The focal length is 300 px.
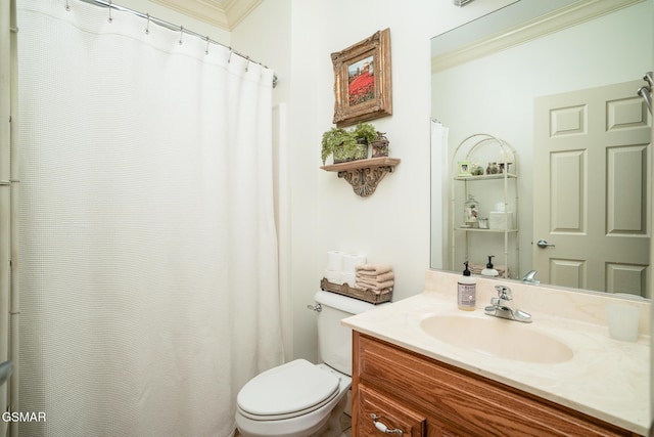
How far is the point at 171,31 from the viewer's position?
138cm

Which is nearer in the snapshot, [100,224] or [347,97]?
[100,224]

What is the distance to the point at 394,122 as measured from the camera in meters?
1.53

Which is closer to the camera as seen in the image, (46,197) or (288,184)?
(46,197)

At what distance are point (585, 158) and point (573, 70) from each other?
0.30 m

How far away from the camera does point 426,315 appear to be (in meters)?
1.08

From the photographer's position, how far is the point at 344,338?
1.48m

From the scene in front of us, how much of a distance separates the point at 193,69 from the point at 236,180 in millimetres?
555

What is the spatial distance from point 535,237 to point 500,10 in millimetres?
888

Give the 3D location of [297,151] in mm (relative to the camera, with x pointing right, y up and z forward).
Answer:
(-174, 396, 1811)

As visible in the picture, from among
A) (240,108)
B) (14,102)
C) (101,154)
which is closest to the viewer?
(14,102)

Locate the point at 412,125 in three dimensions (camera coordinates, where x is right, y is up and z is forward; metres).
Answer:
(0.41, 0.45, 1.46)

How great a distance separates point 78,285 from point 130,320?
0.24 metres

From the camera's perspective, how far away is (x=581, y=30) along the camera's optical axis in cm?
101

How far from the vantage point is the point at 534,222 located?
1112mm

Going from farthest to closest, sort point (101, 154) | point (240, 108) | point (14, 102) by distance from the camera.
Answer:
point (240, 108) > point (101, 154) > point (14, 102)

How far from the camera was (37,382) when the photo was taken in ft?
3.54

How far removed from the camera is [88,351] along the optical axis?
1.17m

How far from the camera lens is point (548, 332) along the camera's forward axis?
0.93m

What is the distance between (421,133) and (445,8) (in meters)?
0.54

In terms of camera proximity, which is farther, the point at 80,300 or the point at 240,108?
the point at 240,108

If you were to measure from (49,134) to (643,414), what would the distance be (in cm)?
179

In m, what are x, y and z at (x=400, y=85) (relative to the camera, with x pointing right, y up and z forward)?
(0.36, 0.66, 1.50)
